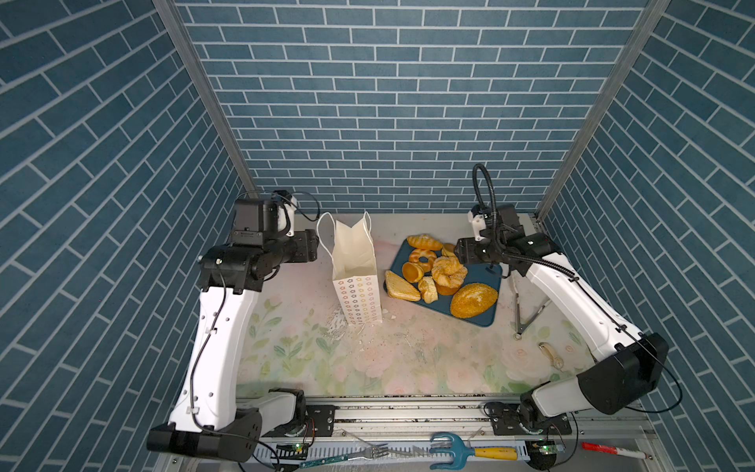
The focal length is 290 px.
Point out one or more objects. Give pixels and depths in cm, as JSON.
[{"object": "small wooden piece", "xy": [556, 362], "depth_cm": 83.4}, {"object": "dark teal tray", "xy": [492, 277], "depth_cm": 103.3}]
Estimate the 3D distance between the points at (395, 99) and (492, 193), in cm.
50.7
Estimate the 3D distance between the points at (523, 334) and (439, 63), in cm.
84.9
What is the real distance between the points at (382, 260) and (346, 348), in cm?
33.8
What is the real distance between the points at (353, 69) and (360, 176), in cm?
38.2
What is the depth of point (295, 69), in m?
0.85
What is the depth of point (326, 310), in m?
0.96
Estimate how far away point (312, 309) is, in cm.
96.7
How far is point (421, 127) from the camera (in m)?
0.98
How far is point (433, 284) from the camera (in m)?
0.94
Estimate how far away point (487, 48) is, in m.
0.80
